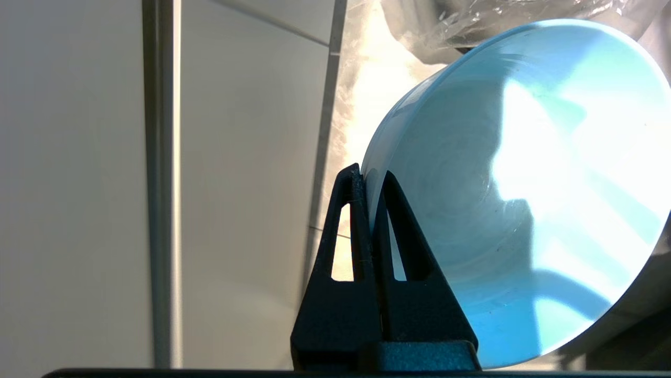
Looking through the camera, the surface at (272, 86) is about 41.8 cm away.
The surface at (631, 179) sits 15.9 cm from the camera.
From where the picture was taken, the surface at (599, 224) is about 17.1 cm away.
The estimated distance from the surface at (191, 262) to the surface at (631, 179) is 35.0 cm.
